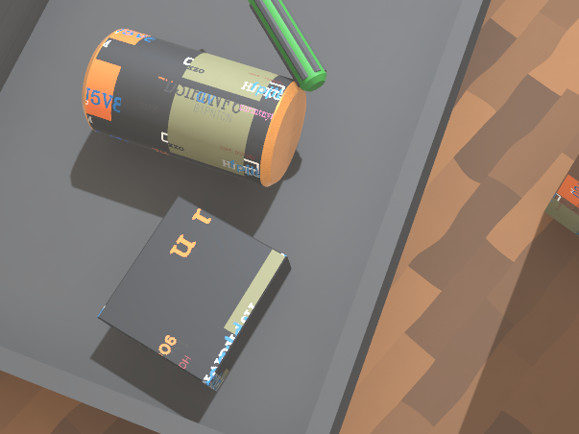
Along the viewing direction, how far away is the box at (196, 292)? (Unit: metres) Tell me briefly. Around 0.47 m.
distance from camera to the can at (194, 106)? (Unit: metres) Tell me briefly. Looks like 0.47 m.
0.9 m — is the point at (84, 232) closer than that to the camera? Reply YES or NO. YES
